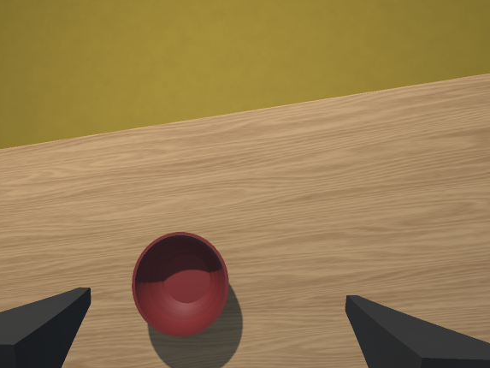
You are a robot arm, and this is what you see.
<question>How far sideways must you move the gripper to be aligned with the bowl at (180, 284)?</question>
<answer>Left: 39 millimeters.</answer>
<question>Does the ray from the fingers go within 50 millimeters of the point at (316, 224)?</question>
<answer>No.</answer>
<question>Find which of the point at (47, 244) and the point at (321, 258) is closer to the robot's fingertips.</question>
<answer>The point at (321, 258).</answer>
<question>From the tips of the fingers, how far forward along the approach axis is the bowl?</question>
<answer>Approximately 166 millimeters.</answer>
